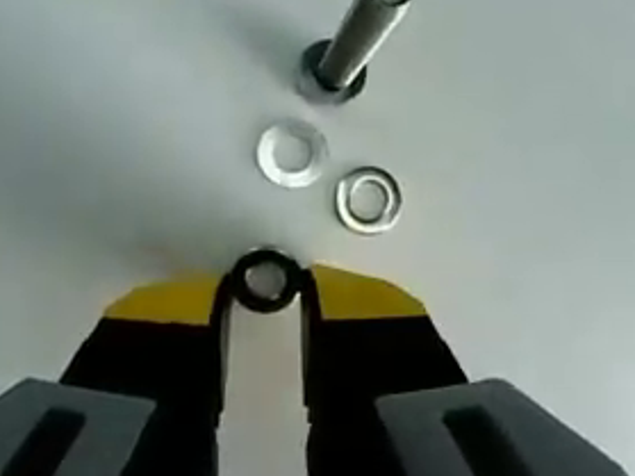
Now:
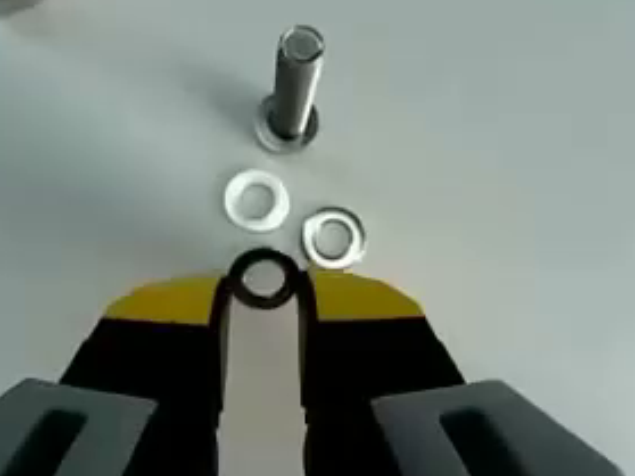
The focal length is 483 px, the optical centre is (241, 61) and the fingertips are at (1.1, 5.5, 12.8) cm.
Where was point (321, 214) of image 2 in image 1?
[358, 175]
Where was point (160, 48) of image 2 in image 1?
out of view
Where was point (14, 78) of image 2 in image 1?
[35, 1]
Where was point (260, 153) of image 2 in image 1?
[300, 104]
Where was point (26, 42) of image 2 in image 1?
out of view
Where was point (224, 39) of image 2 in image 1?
out of view
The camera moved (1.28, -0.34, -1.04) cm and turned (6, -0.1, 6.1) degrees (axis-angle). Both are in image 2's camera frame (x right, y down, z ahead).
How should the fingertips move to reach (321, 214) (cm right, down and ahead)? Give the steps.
In image 1: (358, 175)
Lens distortion: small
Corrected for the turn = (358, 175) rotated by (-6, 0.1, -6.1) degrees = (377, 216)
Shift in x = 377 - 321 = 56 px
Pixels from centre = 377 - 241 = 136 px
Depth = (focal length * move right - pixels from centre * move ahead) / shift = (483 * 1.28 - 136 * (-1.04)) / 56 = (618.24 - (-141.44)) / 56 = 759.68 / 56 = 13.6 cm
Right of the camera ≈ 2.4 cm
Down from the camera ≈ 4.5 cm
Offset = (right, down, depth) - fingertips = (2.4, 4.5, 13.6) - (1.1, 5.5, 12.8) = (1.3, -1.0, 0.8) cm
Between the fingers? maybe
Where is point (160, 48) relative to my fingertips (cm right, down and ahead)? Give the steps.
In image 1: out of view, so can't triangulate
Estimated depth ≈ 16.1 cm
Right of the camera = (x - centre x) * depth / focal length = (160 - 241) * 16.1 / 483 = -2.7 cm
Down from the camera = (y - centre y) * depth / focal length = (48 - 61) * 16.1 / 483 = -0.4 cm
Offset = (right, down, depth) - fingertips = (-2.7, -0.4, 16.1) - (1.1, 5.5, 12.8) = (-3.8, -5.9, 3.3) cm
Between the fingers? no
